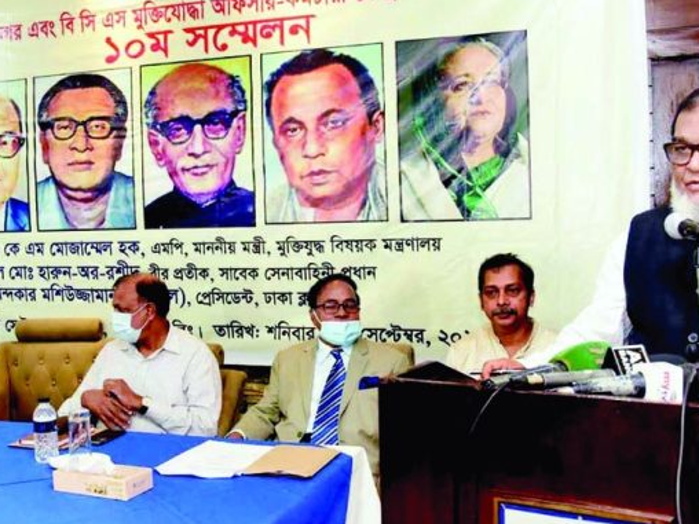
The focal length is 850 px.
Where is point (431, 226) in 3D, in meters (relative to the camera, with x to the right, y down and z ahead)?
(0.35, -0.15, 3.66)

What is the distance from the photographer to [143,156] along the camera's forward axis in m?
4.07

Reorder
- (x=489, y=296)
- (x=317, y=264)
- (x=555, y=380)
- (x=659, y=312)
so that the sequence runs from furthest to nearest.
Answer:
1. (x=317, y=264)
2. (x=489, y=296)
3. (x=659, y=312)
4. (x=555, y=380)

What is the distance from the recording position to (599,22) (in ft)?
11.1

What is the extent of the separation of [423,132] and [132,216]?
1493 millimetres

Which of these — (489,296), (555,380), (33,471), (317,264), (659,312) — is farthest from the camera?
(317,264)

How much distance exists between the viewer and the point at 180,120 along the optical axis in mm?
3997

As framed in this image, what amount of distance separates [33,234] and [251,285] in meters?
1.24

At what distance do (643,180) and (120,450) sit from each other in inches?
86.7

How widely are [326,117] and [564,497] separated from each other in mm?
2611

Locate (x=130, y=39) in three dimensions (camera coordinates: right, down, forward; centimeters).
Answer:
(-107, -108, 407)

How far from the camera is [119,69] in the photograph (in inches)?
161

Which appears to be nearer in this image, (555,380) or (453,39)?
(555,380)

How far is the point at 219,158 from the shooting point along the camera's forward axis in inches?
155

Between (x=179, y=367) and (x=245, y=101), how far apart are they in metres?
1.32

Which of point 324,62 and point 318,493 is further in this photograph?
point 324,62

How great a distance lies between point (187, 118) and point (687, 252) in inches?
104

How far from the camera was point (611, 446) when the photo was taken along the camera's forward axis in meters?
1.38

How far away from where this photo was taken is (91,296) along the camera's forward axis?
4.27m

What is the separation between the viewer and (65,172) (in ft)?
13.8

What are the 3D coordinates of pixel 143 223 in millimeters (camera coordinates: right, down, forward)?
(-1005, -188, 4109)

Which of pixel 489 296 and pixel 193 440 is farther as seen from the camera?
pixel 489 296

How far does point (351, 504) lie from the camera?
2.31m
